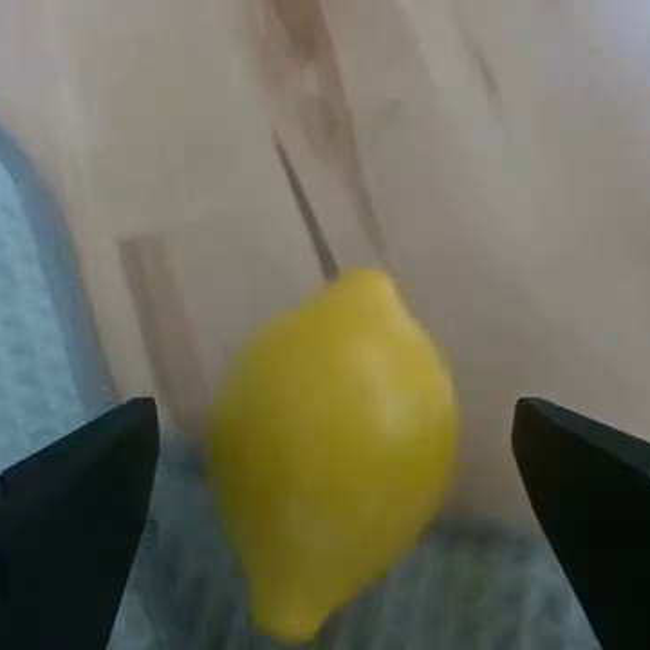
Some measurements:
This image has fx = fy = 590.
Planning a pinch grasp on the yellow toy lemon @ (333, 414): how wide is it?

4.5 cm.

